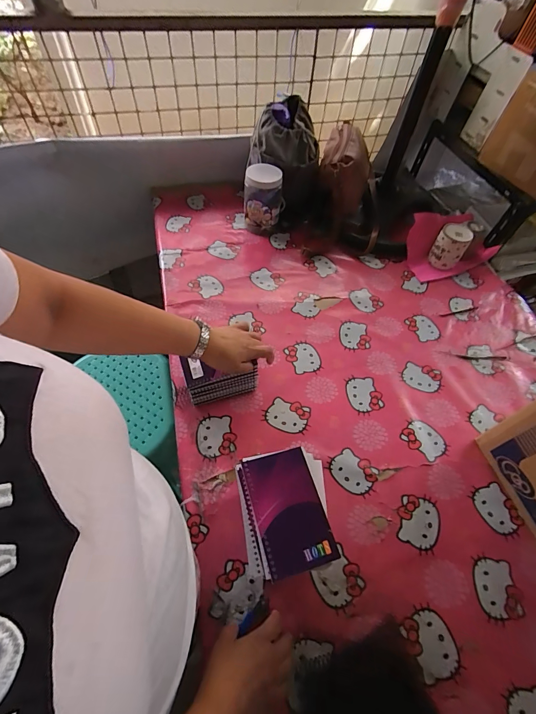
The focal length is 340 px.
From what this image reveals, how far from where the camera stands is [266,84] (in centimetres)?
92.5

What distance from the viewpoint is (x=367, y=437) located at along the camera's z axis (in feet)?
2.140

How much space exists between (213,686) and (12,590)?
1.072ft

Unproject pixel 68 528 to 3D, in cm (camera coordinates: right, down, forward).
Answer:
(-10.5, 9.0, 17.7)

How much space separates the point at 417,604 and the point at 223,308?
2.181ft

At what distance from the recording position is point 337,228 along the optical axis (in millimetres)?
964

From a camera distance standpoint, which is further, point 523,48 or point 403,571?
point 523,48

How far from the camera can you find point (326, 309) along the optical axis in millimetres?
826

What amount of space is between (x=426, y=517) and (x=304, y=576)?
232 mm

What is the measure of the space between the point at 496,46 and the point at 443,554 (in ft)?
3.900

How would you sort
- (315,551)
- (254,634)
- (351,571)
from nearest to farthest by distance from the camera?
(315,551) → (254,634) → (351,571)

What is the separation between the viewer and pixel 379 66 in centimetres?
98.4

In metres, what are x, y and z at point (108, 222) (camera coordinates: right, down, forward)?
(-0.493, -0.418, 1.038)

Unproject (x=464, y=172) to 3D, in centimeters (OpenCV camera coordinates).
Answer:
(78.5, -73.8, 134.2)

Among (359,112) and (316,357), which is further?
(359,112)

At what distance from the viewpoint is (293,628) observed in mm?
478

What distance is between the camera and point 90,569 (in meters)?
0.176

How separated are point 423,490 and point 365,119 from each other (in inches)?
44.27

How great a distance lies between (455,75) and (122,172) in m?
1.003

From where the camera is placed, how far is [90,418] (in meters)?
0.223

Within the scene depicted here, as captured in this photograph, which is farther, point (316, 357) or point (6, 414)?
point (316, 357)

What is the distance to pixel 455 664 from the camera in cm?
46.8

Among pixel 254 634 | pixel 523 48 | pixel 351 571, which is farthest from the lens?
pixel 523 48
